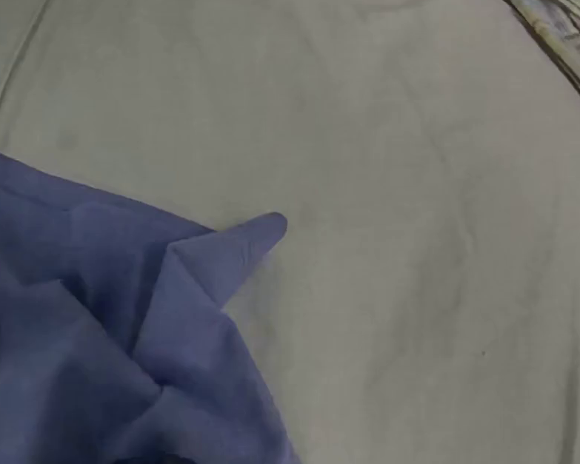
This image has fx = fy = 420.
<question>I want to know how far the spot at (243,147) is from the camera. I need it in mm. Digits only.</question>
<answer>181</answer>
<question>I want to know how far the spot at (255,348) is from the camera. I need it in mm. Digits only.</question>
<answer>132</answer>
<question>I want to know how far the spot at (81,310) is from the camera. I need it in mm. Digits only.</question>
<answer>123</answer>
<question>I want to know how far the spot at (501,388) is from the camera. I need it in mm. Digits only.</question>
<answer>139</answer>
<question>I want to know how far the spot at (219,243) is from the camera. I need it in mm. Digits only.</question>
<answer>144</answer>
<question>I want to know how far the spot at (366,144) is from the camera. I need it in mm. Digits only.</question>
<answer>193</answer>
